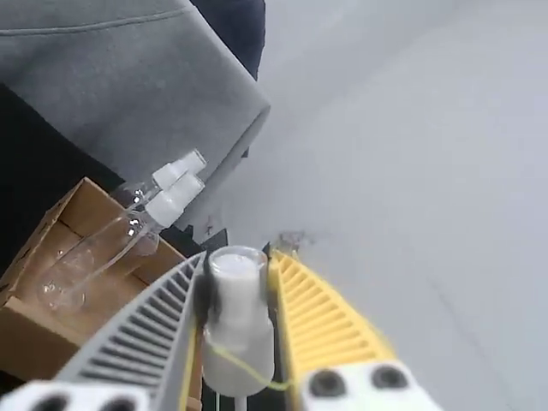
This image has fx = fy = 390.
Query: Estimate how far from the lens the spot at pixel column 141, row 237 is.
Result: 11.6 inches.
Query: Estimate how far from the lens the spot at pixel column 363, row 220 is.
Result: 44.6 inches.
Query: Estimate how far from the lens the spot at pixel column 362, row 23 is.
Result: 77.4 inches.
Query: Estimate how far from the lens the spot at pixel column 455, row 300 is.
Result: 33.1 inches.
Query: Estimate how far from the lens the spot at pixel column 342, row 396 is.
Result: 2.9 inches.
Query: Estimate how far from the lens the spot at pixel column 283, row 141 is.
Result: 65.6 inches.
